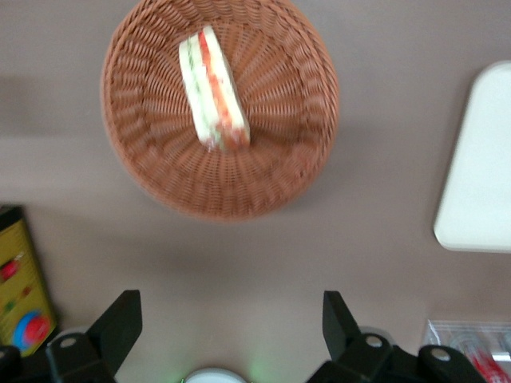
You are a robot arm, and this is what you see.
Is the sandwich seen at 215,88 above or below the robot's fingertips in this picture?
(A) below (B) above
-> B
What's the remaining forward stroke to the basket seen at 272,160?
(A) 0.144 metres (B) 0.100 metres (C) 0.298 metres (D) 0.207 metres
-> C
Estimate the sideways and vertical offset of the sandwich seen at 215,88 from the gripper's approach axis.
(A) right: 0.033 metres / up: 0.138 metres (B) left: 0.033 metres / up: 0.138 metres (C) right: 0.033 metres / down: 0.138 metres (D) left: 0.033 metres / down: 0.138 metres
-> B
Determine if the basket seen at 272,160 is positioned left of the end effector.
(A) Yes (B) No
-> B
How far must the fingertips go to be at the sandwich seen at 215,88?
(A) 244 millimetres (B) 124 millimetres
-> A
